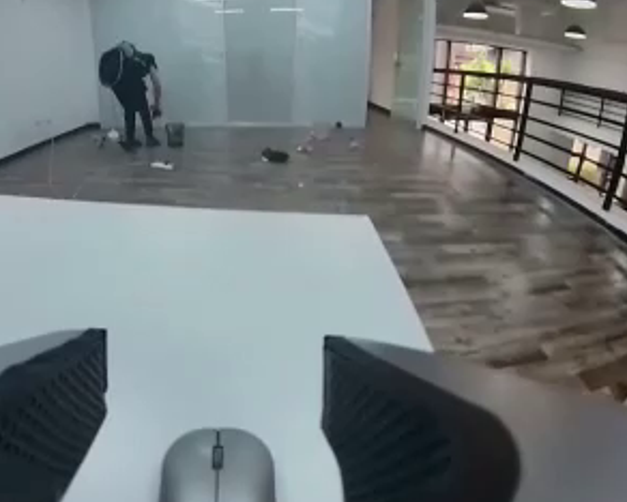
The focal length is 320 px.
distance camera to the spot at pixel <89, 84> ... 3.69 metres.
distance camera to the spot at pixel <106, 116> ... 4.07 metres.
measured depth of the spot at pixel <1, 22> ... 1.85 metres.
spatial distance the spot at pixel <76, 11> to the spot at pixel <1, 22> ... 1.50 metres.
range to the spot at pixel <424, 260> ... 1.78 metres.
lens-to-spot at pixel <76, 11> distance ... 2.98 metres.
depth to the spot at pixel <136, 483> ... 0.15 metres.
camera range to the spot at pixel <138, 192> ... 2.19 metres.
